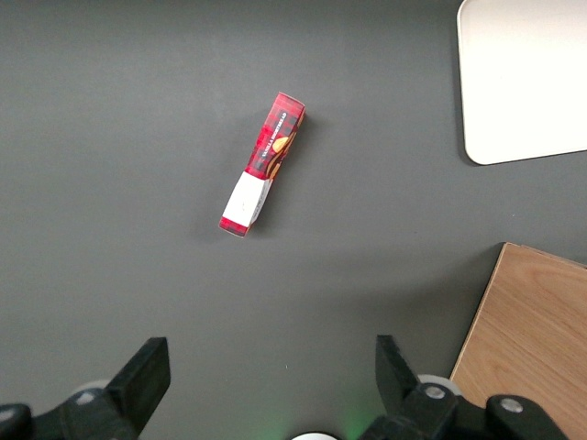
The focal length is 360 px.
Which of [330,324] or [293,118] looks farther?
[330,324]

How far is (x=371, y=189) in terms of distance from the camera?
0.610 meters

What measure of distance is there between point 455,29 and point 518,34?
100 mm

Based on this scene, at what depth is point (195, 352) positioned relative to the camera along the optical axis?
0.667 meters

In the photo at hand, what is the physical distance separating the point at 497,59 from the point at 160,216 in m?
0.618

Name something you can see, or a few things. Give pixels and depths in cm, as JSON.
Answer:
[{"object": "beige tray", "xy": [523, 82], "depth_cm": 57.4}, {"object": "dark-red box", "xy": [263, 164], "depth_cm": 49.9}]

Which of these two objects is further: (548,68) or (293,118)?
(548,68)

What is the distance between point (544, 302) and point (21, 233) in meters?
0.858

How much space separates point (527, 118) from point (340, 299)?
437 mm

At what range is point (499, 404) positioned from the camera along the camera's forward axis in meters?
0.096

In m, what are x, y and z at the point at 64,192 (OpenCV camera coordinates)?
(-0.405, -0.056, 0.618)

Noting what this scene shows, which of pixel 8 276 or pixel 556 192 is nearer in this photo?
pixel 556 192

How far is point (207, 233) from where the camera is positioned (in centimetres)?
62.7

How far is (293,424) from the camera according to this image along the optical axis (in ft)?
2.265

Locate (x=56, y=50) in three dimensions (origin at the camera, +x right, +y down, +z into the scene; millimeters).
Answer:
(-391, -284, 577)

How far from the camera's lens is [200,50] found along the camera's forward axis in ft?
1.884

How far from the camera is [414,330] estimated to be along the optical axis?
653mm

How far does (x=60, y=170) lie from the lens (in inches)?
24.05
